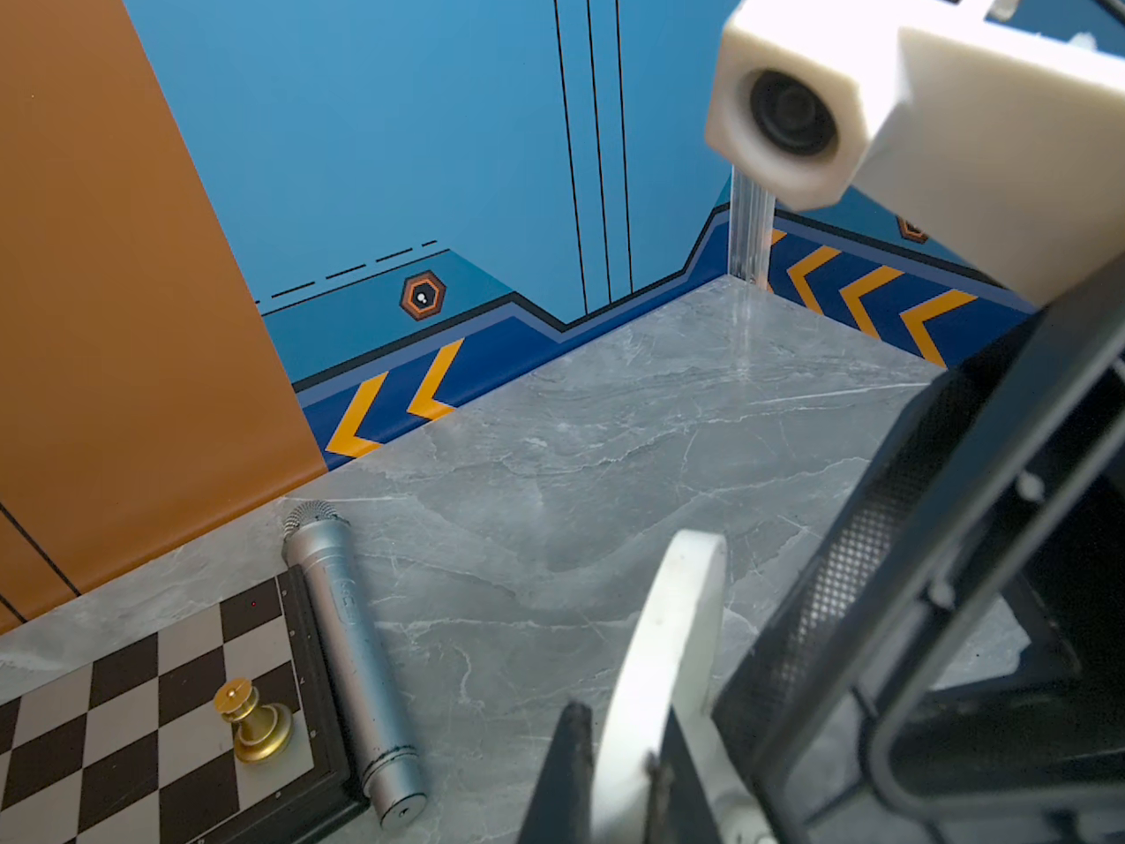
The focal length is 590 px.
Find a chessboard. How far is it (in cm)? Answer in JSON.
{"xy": [77, 813], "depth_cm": 30.4}
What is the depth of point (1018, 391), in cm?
7.7
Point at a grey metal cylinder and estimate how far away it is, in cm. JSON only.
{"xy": [318, 533], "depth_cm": 43.3}
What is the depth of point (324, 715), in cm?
33.7
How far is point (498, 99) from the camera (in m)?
0.55
